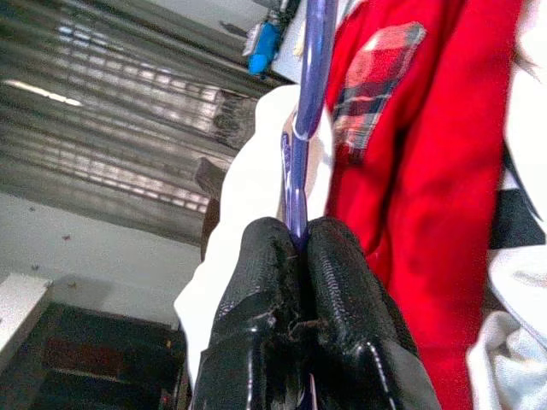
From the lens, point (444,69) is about 0.187 m away.
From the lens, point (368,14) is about 0.270 m away.
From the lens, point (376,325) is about 0.060 m away.
